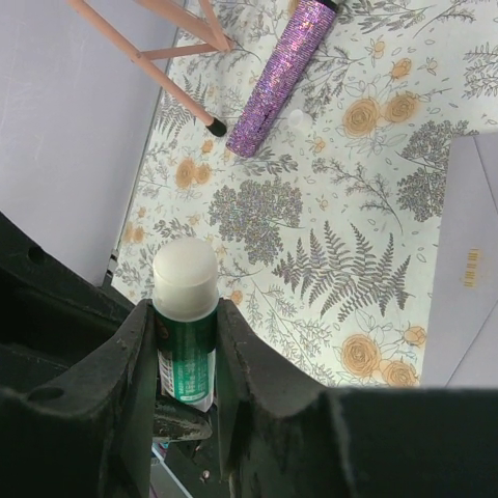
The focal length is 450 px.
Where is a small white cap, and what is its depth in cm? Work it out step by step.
Location: (186, 264)
Edges: (185, 238), (185, 321)
Span in pixels = 321 - 238 = 83 px
Real span ≈ 2.3 cm
Depth = focal length * real span / span in pixels = 450 * 2.3 / 83 = 12.5 cm
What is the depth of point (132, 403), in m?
0.08
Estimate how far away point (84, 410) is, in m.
0.06
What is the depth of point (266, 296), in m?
0.52
